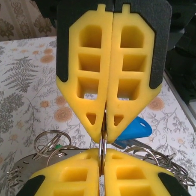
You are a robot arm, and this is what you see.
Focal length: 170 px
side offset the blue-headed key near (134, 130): right: 1.7 cm
